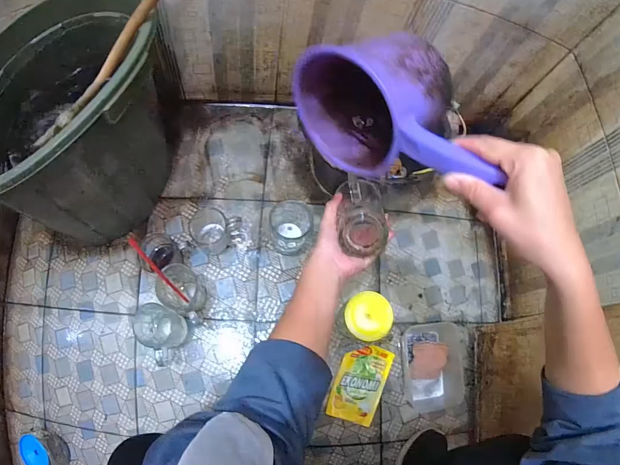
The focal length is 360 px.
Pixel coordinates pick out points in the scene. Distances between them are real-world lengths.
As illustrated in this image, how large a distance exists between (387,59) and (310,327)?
29.2 cm

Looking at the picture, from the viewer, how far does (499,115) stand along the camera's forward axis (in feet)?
2.550

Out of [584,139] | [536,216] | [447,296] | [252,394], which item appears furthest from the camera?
[447,296]

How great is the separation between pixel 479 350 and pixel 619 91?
590 millimetres

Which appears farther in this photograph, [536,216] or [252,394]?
[252,394]

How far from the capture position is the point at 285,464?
26.6cm

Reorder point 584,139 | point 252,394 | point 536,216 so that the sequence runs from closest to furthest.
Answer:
point 536,216 → point 252,394 → point 584,139

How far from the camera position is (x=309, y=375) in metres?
0.362

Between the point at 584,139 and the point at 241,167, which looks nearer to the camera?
the point at 584,139

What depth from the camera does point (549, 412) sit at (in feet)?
0.839

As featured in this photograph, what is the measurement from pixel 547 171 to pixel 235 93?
2.421 feet

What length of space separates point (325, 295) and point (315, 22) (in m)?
0.492

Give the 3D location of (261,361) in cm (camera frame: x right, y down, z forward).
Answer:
(-5.2, 12.9, 34.9)

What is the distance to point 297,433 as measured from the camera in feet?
1.003

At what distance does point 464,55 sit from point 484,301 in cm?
55.3

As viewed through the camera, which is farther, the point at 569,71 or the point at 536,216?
the point at 569,71

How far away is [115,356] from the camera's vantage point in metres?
0.630

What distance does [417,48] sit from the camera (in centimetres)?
30.8

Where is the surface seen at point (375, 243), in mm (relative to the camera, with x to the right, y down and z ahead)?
(91, 16, 495)

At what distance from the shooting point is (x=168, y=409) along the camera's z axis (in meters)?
0.610

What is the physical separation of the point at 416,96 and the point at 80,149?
432 mm

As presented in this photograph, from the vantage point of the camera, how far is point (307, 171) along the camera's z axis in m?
0.812

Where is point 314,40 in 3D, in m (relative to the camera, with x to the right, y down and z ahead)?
(-0.004, -0.374, 0.627)
